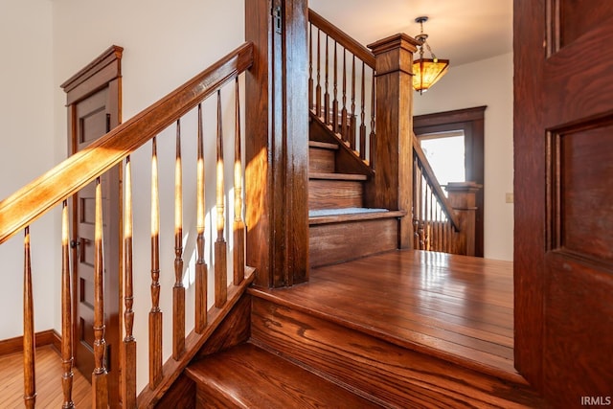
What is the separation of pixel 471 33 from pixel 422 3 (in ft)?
2.96

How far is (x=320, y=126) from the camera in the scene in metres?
2.75

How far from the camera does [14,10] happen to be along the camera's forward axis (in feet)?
10.0

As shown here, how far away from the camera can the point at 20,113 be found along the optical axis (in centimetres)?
310

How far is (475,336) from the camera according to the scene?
0.93 metres

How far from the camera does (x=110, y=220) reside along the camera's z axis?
2.43 metres

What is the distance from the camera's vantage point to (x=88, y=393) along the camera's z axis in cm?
258

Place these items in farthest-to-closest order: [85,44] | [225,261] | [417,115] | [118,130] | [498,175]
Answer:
[417,115] → [498,175] → [85,44] → [225,261] → [118,130]

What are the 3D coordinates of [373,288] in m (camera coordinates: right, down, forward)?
(0.25, 0.32, 1.35)

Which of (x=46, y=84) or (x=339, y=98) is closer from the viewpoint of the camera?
(x=46, y=84)

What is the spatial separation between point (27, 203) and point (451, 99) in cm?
477

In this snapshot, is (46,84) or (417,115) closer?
(46,84)

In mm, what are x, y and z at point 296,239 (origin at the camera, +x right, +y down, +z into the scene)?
(-40, 139, 1411)

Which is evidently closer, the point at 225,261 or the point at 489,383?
the point at 489,383

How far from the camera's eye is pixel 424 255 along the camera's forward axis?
2.01 metres

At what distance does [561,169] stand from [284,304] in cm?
88

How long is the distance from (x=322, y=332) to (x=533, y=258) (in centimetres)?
63

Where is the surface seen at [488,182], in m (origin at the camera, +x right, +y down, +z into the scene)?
(2.18, -0.26, 4.32)

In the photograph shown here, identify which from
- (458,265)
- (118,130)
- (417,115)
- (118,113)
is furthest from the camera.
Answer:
(417,115)

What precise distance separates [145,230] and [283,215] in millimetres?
1266

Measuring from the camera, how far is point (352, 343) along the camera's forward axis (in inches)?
40.7

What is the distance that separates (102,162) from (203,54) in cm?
117

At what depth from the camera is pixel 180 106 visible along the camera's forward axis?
1174mm
